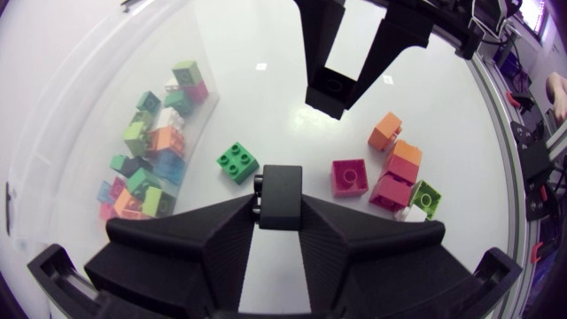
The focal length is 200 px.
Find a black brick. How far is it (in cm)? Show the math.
Pixel: (281, 195)
Opposite edges: (279, 230), (282, 164)
Apparent span = √((282 - 279)² + (230 - 164)²) = 66 px
Real span ≈ 3.4 cm
Distance = focal length · real span / apparent span = 200 · 3.4 / 66 = 10.3 cm
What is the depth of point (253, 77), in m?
0.289
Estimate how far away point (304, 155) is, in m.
0.217
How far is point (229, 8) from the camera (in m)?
0.459
